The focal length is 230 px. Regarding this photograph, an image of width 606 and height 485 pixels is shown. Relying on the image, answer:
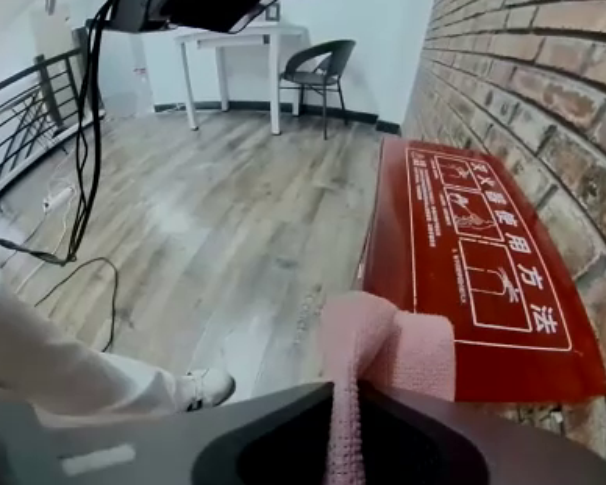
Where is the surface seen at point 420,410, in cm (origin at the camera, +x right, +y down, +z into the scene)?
(4.0, 5.9, 6.3)

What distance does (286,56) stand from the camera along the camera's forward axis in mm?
1765

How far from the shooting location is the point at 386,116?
1.834 m

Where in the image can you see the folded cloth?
(378, 345)

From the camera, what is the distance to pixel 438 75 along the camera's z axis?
81.1 cm

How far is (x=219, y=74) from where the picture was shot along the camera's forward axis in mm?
2015

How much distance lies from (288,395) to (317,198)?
1.103 meters

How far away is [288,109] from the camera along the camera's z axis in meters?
2.131

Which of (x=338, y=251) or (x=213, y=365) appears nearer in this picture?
(x=213, y=365)

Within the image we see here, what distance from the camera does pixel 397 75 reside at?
5.159 ft

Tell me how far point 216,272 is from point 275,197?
489 millimetres

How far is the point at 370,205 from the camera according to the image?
1118 millimetres

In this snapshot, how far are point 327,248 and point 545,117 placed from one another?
0.771m

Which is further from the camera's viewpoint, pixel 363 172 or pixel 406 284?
pixel 363 172

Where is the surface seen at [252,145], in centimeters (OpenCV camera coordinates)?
(-36.0, -66.8, 161.3)

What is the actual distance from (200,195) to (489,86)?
1.229 meters

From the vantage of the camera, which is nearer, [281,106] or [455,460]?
[455,460]

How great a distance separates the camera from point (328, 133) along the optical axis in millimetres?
1795
